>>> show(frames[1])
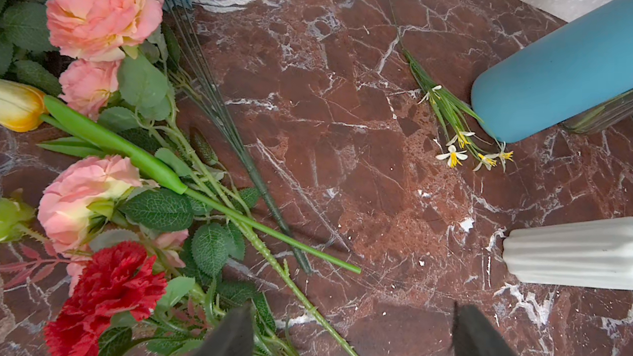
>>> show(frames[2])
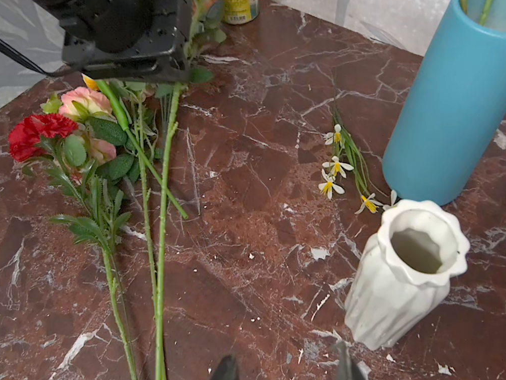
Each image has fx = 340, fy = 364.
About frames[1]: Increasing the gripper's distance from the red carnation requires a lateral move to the right.
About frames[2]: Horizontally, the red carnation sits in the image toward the left.
